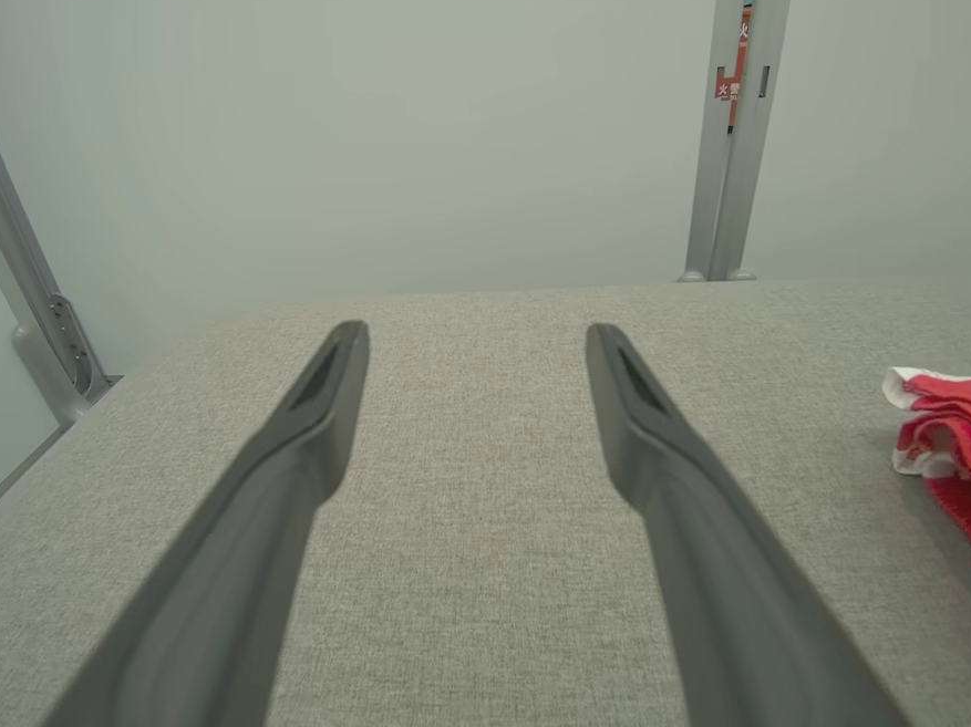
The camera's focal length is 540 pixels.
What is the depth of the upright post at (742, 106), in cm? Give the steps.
Real size ≈ 8.0 cm
Edge pixels: (705, 101), (771, 110)
Size in pixels = √((771 − 705)² + (110 − 101)²) = 67 px
Depth = focal length × real size ÷ size in pixels = 540 × 8.0 ÷ 67 = 64.5 cm
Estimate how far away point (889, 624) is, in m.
0.19
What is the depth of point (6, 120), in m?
0.72
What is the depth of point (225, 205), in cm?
75.8
